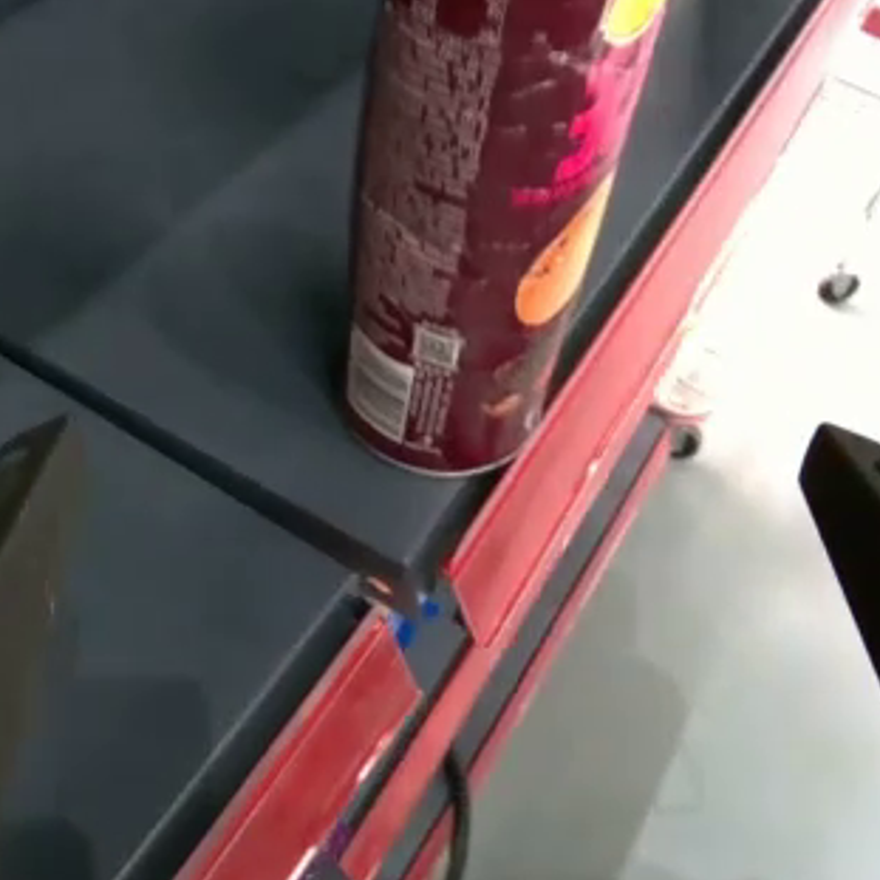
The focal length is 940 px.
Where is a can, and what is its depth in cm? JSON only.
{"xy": [510, 58], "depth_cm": 18.0}
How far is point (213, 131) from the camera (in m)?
0.38
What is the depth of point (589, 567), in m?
1.22
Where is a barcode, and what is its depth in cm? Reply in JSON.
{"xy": [377, 391], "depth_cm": 26.8}
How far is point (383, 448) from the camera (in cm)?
28.5
